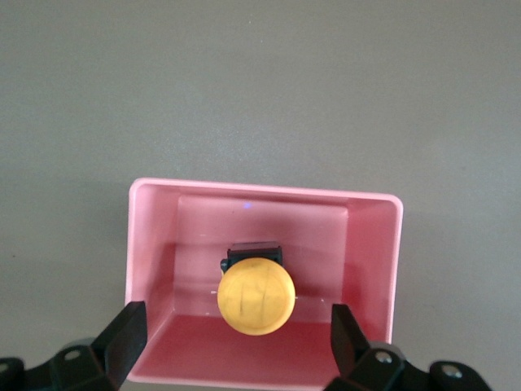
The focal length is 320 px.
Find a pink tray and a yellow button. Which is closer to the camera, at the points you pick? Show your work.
Pink tray: pixel (337, 236), depth ≈ 23.7 cm
Yellow button: pixel (256, 293), depth ≈ 15.2 cm
Depths: 15.2 < 23.7
Closer: yellow button
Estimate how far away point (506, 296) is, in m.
0.24
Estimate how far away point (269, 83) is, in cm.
23.3
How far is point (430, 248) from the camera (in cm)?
24.0
